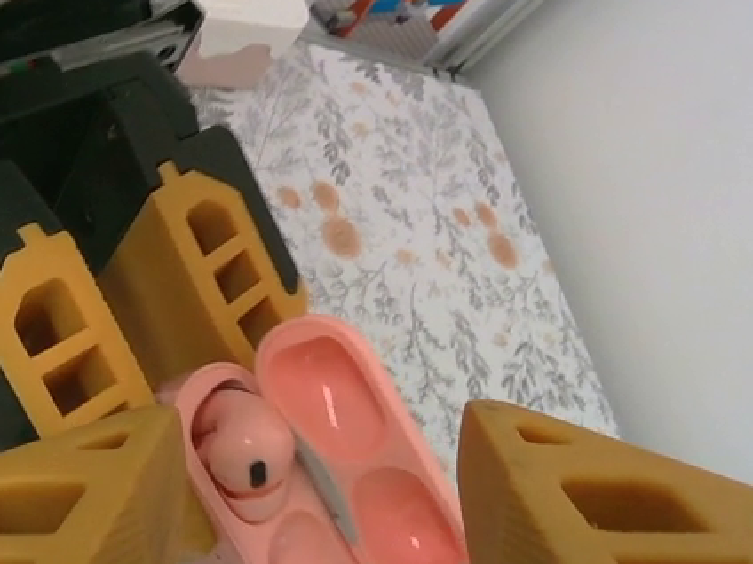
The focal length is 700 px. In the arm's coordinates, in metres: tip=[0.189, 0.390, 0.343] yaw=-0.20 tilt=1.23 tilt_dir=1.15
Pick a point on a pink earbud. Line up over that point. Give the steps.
Pink earbud: at (242, 438)
Where the gripper would land: (199, 510)
Error right in the image ≈ 0.004 m
Error up in the image ≈ 0.011 m
Image right, in the arm's axes = (cos(yaw), sin(yaw)) = (cos(-0.20), sin(-0.20)) = (0.980, -0.199)
Image up, in the arm's axes = (-sin(yaw), cos(yaw)) = (0.199, 0.980)
Move = error right · image right + error up · image up = 0.004 · (0.980, -0.199) + 0.011 · (0.199, 0.980) = (0.006, 0.010) m
Goal = tip + move = (0.189, 0.390) + (0.006, 0.010) = (0.195, 0.400) m
Length of the move = √(0.006² + 0.010²) = 0.012 m
Lined up before moving (within 0.02 m)? 0.012 < 0.02, so yes
